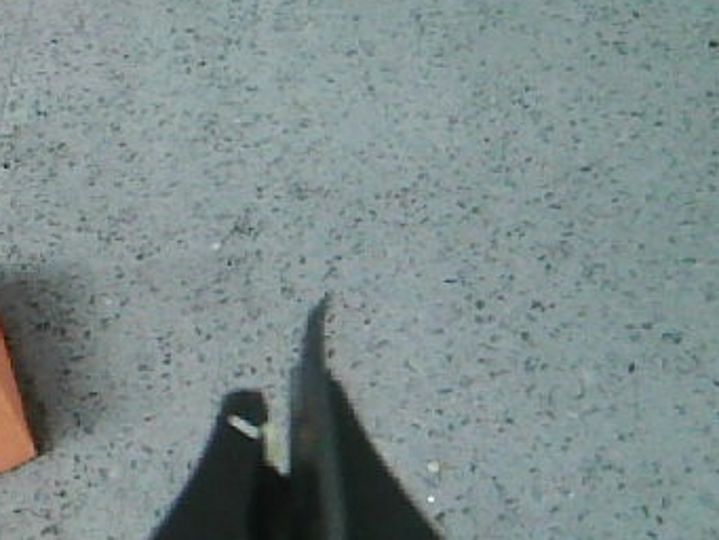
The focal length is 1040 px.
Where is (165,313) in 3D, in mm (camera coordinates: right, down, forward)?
(-54, 12, 290)

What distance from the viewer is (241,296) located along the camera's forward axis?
0.293 metres

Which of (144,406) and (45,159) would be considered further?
(45,159)

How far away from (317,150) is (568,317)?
94 mm

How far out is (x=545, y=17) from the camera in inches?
14.32

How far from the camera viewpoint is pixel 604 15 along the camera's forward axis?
36.3cm

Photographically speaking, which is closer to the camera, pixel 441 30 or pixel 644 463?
pixel 644 463

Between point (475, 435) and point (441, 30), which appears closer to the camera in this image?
point (475, 435)

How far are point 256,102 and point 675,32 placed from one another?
0.470 ft

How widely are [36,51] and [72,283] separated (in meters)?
0.108

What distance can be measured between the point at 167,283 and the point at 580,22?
0.172m

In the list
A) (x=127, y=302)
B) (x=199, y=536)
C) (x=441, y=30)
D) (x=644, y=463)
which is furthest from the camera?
(x=441, y=30)

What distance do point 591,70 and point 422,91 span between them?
56 millimetres

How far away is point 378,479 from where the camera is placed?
0.093 meters

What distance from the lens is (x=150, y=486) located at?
0.259 meters

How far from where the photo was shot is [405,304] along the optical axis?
291 millimetres

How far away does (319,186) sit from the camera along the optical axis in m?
0.318

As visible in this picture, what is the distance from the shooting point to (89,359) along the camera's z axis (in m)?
0.281

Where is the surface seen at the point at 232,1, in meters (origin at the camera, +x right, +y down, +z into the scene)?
(-0.046, -0.099, 0.373)

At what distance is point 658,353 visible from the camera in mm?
281

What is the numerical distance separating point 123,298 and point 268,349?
0.046m

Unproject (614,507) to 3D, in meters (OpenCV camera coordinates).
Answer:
(0.059, 0.055, 0.257)

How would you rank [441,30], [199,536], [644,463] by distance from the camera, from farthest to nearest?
[441,30] > [644,463] > [199,536]
